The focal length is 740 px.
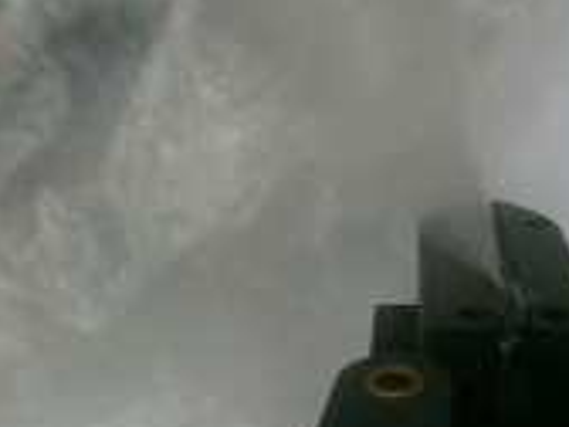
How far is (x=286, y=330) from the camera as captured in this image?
144mm

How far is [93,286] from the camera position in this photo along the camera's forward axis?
6.08 inches

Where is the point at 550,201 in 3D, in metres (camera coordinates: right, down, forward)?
(0.062, -0.003, 0.164)

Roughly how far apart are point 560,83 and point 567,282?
0.114m

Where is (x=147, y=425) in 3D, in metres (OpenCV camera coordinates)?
(-0.023, 0.037, 0.133)

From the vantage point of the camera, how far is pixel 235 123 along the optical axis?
6.84 inches

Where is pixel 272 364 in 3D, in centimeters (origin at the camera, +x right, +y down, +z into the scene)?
(-0.2, 2.8, 13.9)

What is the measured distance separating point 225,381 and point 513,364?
73 millimetres

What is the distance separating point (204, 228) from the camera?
0.162 metres

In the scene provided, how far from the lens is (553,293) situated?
7.9cm

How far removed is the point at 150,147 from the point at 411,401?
0.387ft

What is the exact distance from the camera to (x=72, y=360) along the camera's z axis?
14.4cm

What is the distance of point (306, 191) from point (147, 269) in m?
0.037

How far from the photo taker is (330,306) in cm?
14.6

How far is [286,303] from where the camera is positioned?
0.148m

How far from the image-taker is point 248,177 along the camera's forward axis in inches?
6.58
